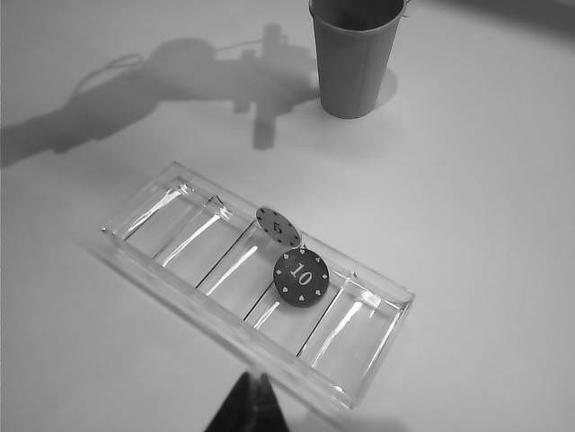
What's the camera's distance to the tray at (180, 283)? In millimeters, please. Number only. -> 288
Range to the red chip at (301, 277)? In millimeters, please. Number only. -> 274
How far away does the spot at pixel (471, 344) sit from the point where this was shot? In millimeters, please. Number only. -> 259
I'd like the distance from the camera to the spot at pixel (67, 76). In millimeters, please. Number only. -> 430
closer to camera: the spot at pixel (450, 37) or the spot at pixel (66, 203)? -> spot at pixel (66, 203)
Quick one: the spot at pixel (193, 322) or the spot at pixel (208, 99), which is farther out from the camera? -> spot at pixel (208, 99)
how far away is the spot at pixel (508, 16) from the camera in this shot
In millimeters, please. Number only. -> 460
